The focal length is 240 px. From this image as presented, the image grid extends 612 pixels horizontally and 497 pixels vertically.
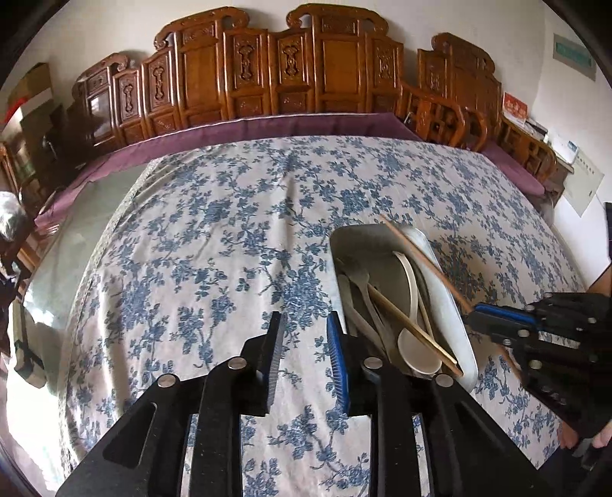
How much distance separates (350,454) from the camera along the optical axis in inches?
6.45

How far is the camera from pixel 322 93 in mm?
971

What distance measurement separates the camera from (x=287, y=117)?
37.72 inches

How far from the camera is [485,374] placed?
7.84 inches

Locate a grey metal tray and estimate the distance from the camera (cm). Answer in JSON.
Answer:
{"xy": [451, 294], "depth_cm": 21.1}

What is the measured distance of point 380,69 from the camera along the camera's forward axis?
34.66 inches

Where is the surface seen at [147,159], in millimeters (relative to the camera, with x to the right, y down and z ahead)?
(-690, -440, 786)

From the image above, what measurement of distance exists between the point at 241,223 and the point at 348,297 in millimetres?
198

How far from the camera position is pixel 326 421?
0.613 ft

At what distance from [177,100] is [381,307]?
52.56 inches

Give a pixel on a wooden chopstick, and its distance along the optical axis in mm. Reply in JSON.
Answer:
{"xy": [413, 325], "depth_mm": 226}

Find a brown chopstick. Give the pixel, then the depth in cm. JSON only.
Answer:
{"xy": [421, 256], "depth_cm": 26.3}

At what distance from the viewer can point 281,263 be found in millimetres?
301

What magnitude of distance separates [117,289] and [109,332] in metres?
0.073

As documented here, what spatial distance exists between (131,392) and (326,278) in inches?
11.19

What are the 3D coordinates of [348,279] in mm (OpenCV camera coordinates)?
(52, 23, 280)

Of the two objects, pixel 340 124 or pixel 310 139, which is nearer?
pixel 310 139

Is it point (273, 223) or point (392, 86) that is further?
point (392, 86)

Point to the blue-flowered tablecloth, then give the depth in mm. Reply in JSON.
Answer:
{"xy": [230, 249], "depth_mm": 318}

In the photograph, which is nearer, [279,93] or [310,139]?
[310,139]

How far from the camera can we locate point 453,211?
0.380m

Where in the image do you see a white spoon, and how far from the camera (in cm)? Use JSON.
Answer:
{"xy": [415, 356], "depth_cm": 20.0}
